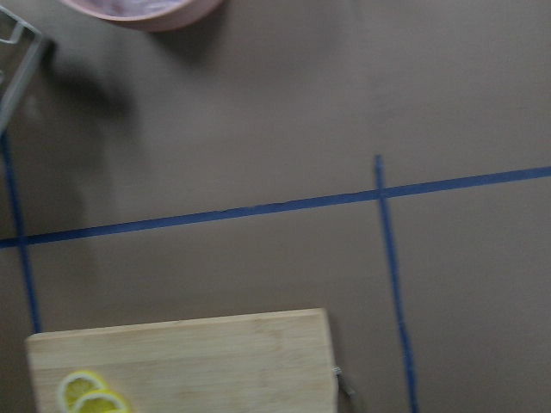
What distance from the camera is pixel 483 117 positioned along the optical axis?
0.391 metres

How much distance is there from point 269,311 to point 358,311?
0.093 meters

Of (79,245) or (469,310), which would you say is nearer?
(469,310)

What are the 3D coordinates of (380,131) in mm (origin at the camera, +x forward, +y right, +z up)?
(402, 105, 78)

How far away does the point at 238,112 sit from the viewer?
1.371 feet

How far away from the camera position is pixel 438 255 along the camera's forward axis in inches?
15.77

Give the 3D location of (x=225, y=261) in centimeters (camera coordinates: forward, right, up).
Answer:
(42.5, -5.4, -5.6)

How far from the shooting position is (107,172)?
436 millimetres

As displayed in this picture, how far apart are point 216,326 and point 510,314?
0.294 meters

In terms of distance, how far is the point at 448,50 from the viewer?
39.2 centimetres

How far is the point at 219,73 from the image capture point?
418 mm

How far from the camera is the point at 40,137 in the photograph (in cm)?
44.3

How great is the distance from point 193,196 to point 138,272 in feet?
0.339

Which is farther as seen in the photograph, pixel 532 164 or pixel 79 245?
pixel 79 245

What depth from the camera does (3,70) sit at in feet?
1.441

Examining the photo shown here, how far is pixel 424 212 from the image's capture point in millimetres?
401

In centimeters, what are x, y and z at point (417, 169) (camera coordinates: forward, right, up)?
(40.0, 14.2, 3.9)

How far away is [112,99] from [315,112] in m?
0.219

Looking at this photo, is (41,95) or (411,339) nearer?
(411,339)

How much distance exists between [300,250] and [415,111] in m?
0.182

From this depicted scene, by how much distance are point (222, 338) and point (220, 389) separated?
0.054 metres
